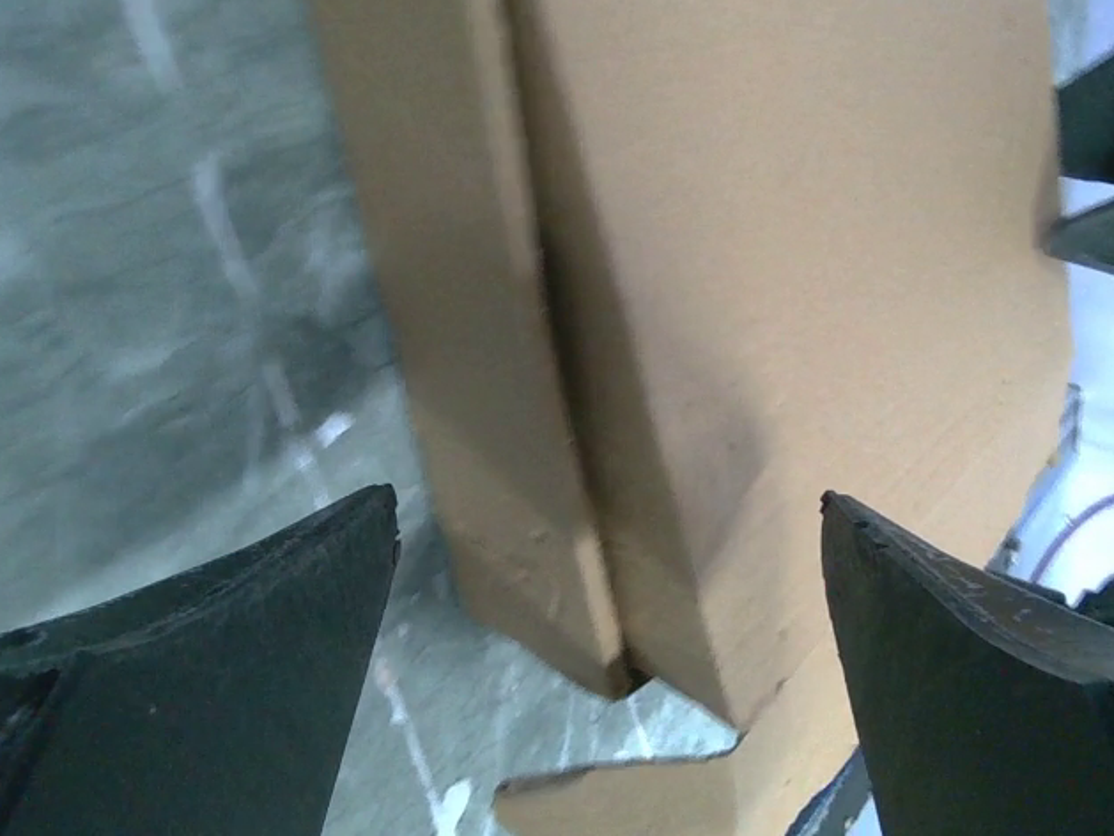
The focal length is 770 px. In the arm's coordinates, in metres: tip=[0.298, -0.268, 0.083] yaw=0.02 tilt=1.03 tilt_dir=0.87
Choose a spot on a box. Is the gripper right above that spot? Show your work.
Box: pixel (792, 137)
Where the gripper would land: (563, 492)
Error right in the image: about 0.047 m
Error up in the image: about 0.074 m
Image right, in the arm's axes = (cos(yaw), sin(yaw)) = (cos(0.02), sin(0.02)) = (1.000, 0.020)
Image up, in the arm's axes = (-sin(yaw), cos(yaw)) = (-0.020, 1.000)
Move = error right * image right + error up * image up = 0.047 * (1.000, 0.020) + 0.074 * (-0.020, 1.000) = (0.046, 0.075) m
Target = tip + move = (0.298, -0.268) + (0.046, 0.075) = (0.344, -0.193) m
Distance to move = sqrt(0.046^2 + 0.075^2) = 0.088 m
Lined up (within 0.02 m)? 0.088 >= 0.02, so no
